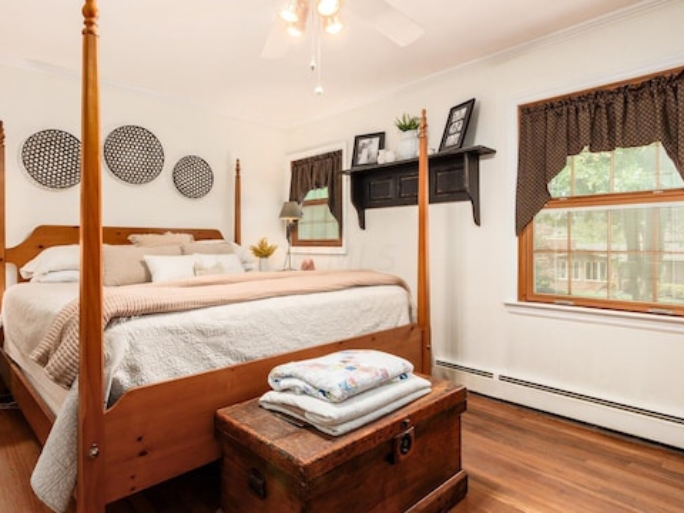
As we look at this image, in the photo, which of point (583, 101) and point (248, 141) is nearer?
point (583, 101)

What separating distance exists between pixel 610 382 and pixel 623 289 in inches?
21.6

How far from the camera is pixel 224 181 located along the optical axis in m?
4.29

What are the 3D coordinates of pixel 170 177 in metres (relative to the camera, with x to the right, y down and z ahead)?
(-1.56, -0.71, 3.85)

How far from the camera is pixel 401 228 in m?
3.81

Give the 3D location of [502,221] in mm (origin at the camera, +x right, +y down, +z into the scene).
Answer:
(1110, -244, 3188)

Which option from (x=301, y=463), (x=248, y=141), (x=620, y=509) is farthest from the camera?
(x=248, y=141)

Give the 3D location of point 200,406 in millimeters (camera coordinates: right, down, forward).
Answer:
(-544, 575, 1641)

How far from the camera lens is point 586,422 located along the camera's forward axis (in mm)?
2781

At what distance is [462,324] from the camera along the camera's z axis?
3409mm

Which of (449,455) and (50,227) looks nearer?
(449,455)

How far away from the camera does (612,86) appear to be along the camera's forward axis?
107 inches

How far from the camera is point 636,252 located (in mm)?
2687

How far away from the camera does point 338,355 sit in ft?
6.31

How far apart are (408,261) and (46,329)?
106 inches

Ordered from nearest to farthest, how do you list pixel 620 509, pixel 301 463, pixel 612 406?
pixel 301 463 < pixel 620 509 < pixel 612 406

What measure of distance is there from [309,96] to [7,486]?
11.4 ft

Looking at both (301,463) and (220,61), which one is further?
(220,61)

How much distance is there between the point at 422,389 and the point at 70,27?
290cm

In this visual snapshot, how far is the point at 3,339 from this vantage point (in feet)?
9.16

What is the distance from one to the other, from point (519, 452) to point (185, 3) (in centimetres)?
299

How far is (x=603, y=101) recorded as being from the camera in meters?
2.74

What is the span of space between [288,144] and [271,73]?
4.92 feet
